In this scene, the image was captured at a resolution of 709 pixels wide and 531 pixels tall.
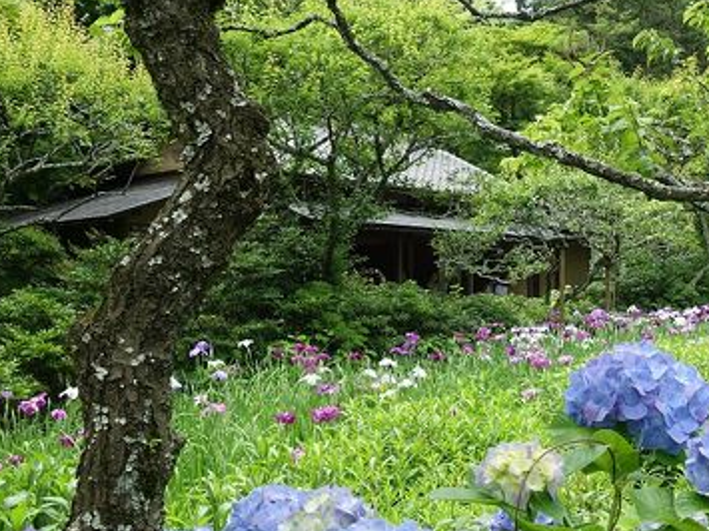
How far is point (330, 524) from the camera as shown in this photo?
116cm

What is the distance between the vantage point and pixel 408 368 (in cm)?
807

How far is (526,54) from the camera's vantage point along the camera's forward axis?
20607 mm

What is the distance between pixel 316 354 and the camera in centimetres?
821

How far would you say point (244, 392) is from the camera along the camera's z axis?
662cm

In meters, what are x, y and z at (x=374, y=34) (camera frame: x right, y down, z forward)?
(0.26, -2.83, 10.96)

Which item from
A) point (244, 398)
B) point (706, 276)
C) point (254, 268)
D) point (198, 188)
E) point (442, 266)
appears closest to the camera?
point (198, 188)

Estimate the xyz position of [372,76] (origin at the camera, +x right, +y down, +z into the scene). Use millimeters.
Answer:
(235, -2330, 11019)

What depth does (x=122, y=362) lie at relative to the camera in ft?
6.50

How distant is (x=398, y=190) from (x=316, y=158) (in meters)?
2.61

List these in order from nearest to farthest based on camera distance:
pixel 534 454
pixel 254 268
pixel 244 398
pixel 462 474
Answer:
pixel 534 454, pixel 462 474, pixel 244 398, pixel 254 268

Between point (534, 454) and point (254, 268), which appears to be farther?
point (254, 268)

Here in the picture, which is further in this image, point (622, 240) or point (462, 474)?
point (622, 240)

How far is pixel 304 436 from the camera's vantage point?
537 centimetres

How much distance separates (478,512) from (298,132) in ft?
28.5

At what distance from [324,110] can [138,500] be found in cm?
968

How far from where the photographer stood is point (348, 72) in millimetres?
10967

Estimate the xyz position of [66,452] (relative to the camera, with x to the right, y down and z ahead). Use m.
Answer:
(-1.65, 1.08, 5.16)

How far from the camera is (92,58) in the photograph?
12.4m

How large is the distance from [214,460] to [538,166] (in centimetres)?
242

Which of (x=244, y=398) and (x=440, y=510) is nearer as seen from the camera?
(x=440, y=510)

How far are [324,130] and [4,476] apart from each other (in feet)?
27.1

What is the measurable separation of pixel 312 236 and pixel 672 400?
422 inches
